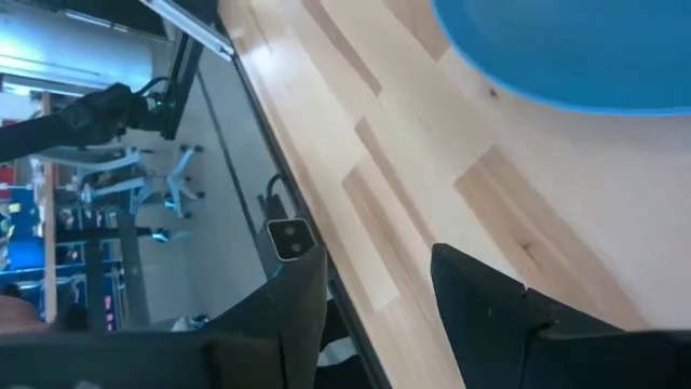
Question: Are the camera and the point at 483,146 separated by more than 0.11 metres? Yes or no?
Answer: yes

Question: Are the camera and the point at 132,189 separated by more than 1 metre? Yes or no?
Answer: yes

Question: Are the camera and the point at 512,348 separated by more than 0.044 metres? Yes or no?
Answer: yes

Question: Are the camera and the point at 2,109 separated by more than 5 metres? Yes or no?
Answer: no

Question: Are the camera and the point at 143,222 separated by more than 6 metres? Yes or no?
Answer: no

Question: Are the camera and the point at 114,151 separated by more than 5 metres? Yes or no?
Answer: no

